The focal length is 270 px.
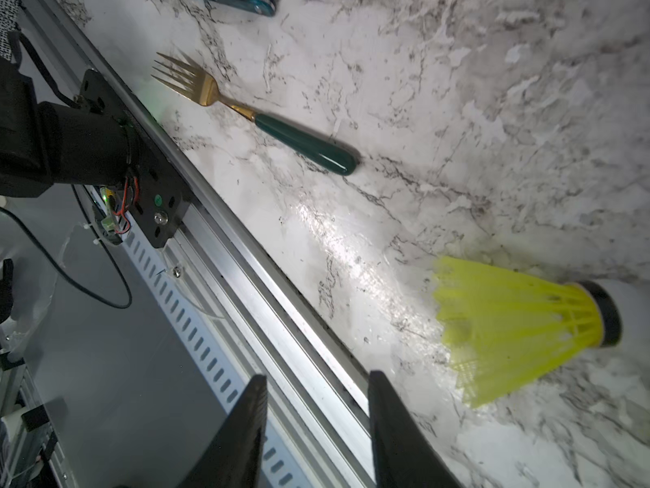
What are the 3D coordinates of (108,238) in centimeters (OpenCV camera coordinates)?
(-25.2, -0.6, 30.8)

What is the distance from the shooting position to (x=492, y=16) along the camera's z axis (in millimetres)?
140

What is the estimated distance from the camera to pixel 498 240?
149 millimetres

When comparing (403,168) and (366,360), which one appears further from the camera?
(366,360)

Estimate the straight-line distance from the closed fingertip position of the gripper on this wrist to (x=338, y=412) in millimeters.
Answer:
122

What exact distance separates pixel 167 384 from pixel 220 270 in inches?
5.65

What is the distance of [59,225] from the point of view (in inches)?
14.14

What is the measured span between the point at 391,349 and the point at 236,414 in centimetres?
12.4

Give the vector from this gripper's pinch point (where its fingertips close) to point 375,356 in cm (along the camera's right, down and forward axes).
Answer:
(3.6, 2.1, 8.8)

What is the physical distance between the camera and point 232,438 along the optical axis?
6.9 cm

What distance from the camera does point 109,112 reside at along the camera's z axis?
0.273m

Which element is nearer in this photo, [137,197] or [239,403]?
[239,403]

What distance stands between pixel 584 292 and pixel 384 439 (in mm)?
106

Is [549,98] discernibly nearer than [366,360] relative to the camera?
Yes

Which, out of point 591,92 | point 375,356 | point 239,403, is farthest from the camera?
point 375,356

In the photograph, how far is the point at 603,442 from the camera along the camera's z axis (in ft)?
0.456

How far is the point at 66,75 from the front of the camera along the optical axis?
32.0 cm

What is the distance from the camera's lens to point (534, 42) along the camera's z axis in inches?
5.27

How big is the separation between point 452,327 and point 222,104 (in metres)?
0.227

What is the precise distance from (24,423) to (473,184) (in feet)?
2.273

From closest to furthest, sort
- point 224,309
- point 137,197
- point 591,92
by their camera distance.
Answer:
point 591,92 < point 224,309 < point 137,197

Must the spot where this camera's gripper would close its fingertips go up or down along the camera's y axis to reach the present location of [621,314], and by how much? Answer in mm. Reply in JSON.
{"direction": "up", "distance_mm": 22}

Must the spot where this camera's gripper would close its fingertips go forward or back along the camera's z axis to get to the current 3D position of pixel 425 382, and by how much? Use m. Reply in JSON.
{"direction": "forward", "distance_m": 0.076}

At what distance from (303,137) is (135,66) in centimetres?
21.8

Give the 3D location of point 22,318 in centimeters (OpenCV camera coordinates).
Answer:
(-51.9, 11.9, 44.9)

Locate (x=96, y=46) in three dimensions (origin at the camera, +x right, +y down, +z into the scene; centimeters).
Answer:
(-25.5, -20.5, 28.8)

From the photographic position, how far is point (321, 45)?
179 millimetres
